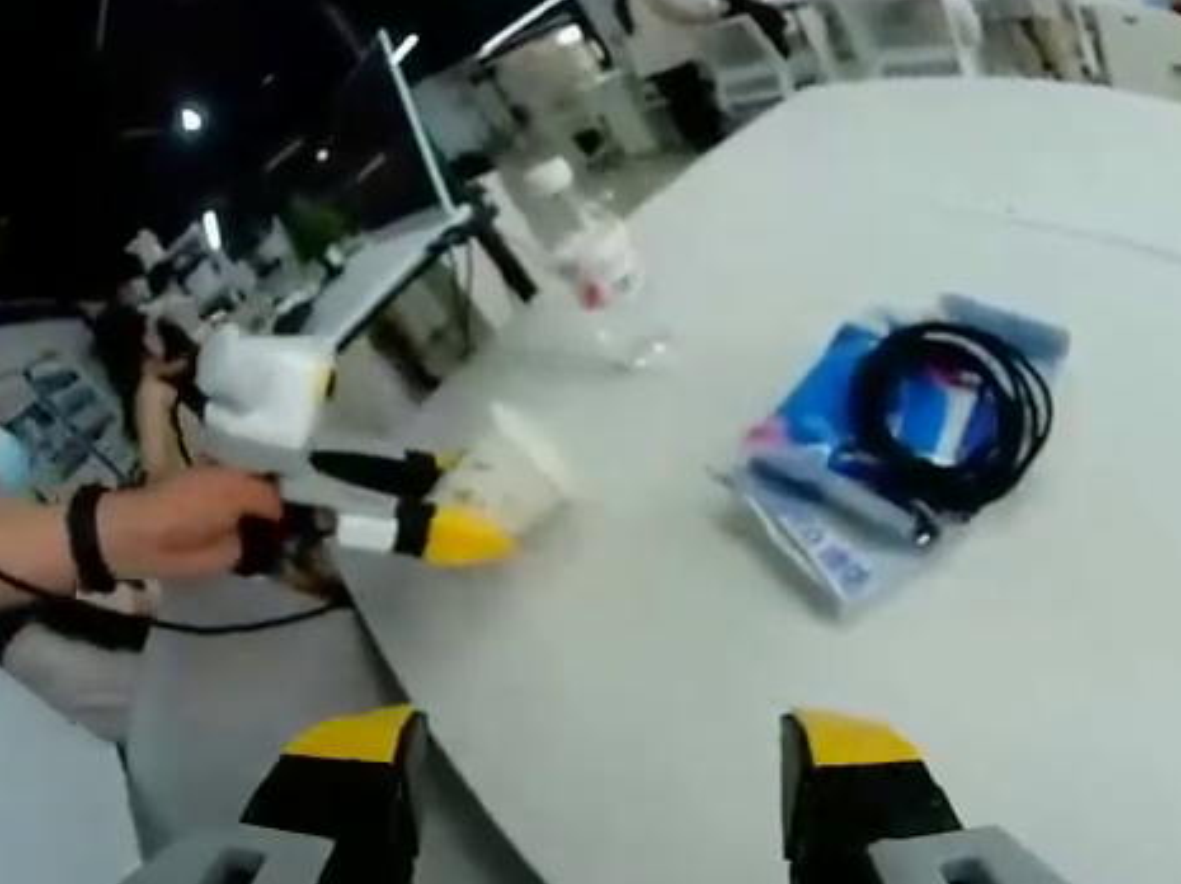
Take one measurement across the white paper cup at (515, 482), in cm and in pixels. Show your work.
Physical size: about 6.0 cm
Endpoints: (469, 452), (555, 509)
Size in pixels = sqrt((555 - 469)^2 + (509 - 452)^2) = 103 px
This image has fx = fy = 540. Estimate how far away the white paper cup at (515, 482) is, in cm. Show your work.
Distance = focal length * physical size / size in pixels = 540 * 6.0 / 103 = 31.5 cm
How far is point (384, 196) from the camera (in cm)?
62.0
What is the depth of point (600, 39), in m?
3.381
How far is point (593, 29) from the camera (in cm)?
333.6
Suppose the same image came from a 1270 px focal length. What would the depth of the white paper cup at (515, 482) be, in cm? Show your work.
Distance = focal length * physical size / size in pixels = 1270 * 6.0 / 103 = 74.0 cm
